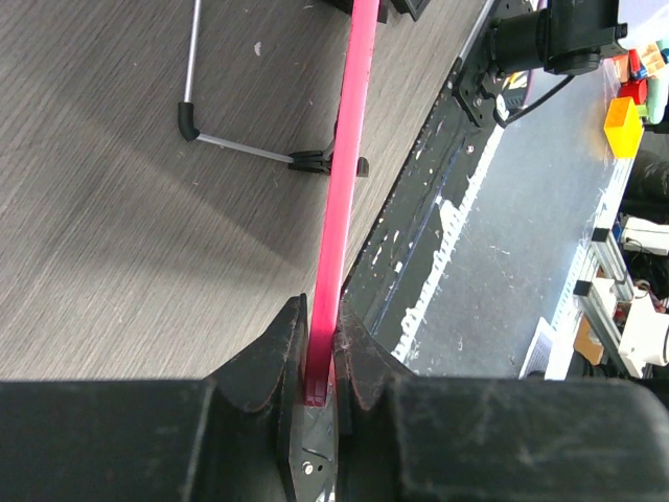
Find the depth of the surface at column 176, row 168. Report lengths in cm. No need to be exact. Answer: 31 cm
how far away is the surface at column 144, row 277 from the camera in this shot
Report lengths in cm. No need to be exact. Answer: 31 cm
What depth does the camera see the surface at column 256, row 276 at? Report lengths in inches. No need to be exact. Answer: 14 in
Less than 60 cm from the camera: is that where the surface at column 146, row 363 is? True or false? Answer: true
